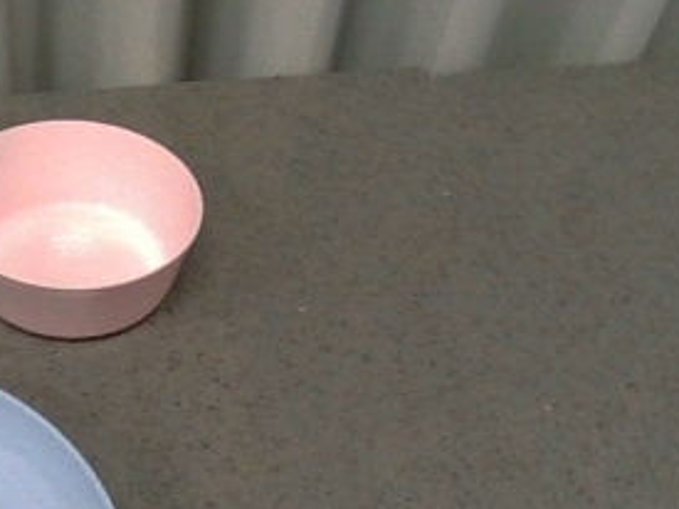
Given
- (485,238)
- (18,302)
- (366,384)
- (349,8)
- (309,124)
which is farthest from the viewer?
(349,8)

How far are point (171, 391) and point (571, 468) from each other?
17.5 centimetres

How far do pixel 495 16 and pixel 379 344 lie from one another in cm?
28.9

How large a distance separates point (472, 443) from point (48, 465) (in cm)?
18.7

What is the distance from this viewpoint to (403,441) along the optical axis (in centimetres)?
43.0

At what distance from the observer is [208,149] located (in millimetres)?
572

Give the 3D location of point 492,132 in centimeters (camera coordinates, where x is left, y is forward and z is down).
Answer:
(-9.1, 64.3, -7.3)

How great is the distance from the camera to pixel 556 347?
0.50 meters

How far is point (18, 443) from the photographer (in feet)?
1.16

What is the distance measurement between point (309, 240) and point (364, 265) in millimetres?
32

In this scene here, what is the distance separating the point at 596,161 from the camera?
63.5cm

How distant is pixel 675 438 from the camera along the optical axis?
46.7 cm

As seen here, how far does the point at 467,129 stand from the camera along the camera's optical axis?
63.8cm

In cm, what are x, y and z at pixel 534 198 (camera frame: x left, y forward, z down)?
(-10.8, 59.3, -3.0)

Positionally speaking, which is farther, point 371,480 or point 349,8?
point 349,8

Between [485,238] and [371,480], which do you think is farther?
[485,238]

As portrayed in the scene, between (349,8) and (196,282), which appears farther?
(349,8)

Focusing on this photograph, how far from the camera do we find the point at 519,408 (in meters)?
0.46

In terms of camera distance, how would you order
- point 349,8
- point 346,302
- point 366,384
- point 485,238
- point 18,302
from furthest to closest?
point 349,8 > point 485,238 > point 346,302 > point 366,384 > point 18,302

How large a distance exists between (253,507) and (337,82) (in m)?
0.34

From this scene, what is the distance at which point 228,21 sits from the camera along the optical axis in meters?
0.63

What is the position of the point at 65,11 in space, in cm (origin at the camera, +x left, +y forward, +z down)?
(16.4, 58.9, -14.6)

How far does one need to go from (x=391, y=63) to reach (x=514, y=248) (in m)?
0.20
